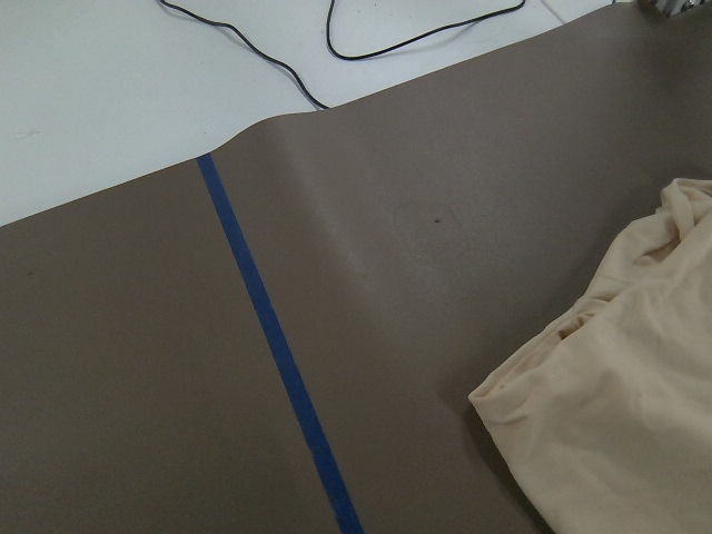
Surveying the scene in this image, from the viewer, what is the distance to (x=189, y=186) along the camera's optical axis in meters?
0.345

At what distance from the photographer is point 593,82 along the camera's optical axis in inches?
14.87

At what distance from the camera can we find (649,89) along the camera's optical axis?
373 millimetres

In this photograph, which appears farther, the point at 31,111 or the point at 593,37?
the point at 31,111

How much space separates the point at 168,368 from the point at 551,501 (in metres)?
0.210

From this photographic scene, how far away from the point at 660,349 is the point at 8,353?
1.193 ft

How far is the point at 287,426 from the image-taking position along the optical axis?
0.893ft

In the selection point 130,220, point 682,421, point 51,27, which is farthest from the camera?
point 51,27

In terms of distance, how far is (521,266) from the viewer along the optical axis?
12.26 inches

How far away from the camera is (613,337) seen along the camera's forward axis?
0.914ft

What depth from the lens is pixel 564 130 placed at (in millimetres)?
358

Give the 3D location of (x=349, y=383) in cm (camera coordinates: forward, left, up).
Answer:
(28.2, 0.4, -6.2)

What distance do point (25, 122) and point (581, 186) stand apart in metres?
0.519

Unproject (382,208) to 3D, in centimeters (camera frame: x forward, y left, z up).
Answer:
(33.3, -1.6, 4.0)

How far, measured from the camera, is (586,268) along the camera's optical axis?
0.310m

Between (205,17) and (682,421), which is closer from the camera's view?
(682,421)

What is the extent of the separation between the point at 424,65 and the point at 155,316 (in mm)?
389

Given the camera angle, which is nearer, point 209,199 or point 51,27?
point 209,199

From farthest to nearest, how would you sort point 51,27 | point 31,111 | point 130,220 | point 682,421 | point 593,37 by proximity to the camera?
point 51,27 → point 31,111 → point 593,37 → point 130,220 → point 682,421

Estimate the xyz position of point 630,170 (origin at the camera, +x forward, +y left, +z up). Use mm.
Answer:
(341, -181, 66)

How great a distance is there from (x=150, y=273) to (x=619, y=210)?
0.295 meters

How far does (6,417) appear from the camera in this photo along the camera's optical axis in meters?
0.279

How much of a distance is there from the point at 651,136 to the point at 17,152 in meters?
0.550
